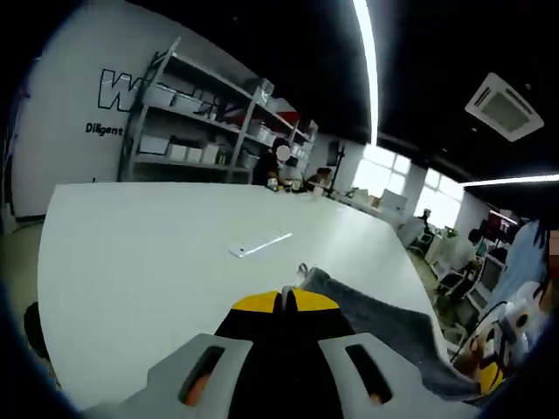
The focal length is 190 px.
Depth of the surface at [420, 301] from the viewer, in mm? ~399 mm.
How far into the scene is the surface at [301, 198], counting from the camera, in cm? ~149.5 cm.
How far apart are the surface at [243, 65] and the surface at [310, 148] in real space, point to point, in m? ~3.402 m.
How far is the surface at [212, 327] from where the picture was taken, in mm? ~205 mm.
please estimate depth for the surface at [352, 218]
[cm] ~138.0 cm.
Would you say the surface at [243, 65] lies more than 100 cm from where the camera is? Yes.
